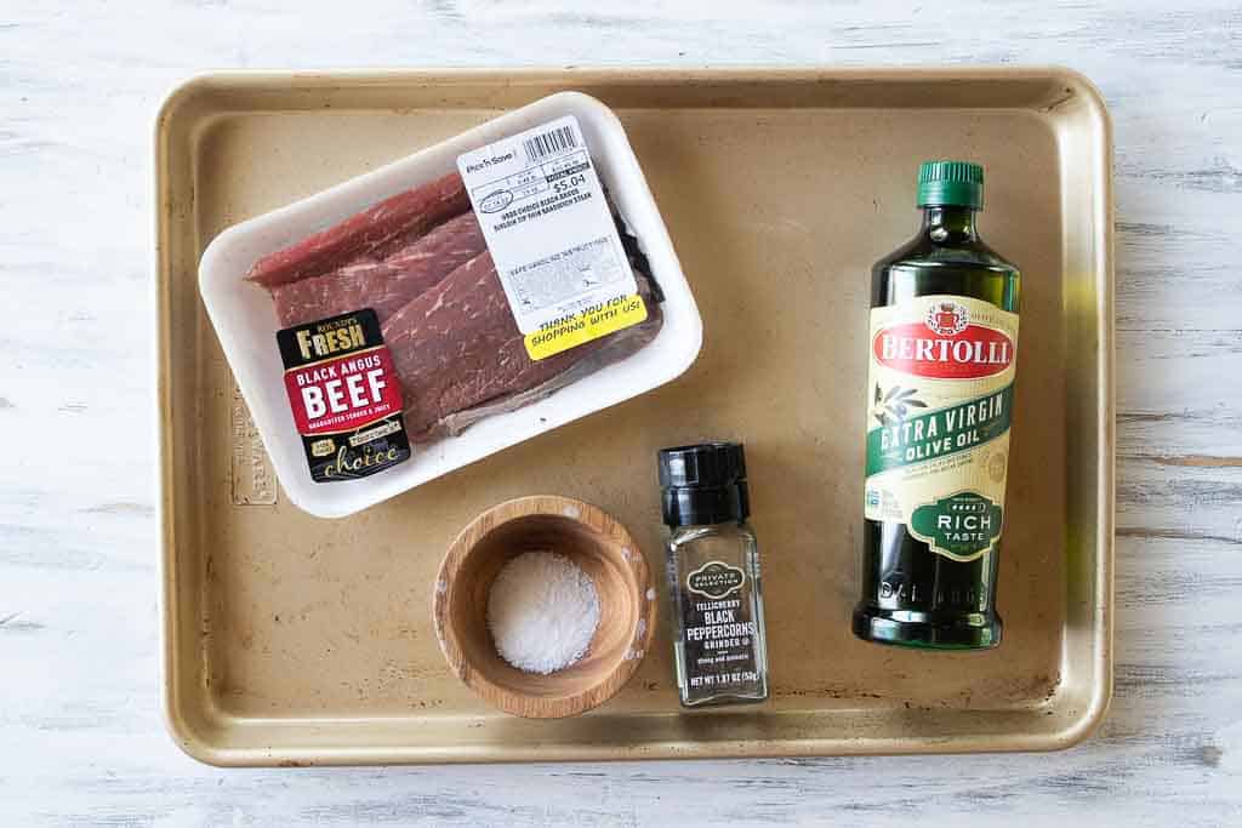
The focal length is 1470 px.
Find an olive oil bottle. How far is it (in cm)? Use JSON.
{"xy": [939, 426], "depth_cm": 66.4}
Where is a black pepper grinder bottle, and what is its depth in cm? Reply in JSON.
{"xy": [714, 575], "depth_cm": 67.7}
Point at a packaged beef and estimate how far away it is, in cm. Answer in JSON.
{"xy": [449, 304], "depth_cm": 69.1}
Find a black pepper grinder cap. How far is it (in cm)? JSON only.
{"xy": [704, 484], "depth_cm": 66.6}
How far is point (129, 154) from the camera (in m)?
0.719
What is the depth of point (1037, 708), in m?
0.709
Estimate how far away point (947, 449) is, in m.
0.664
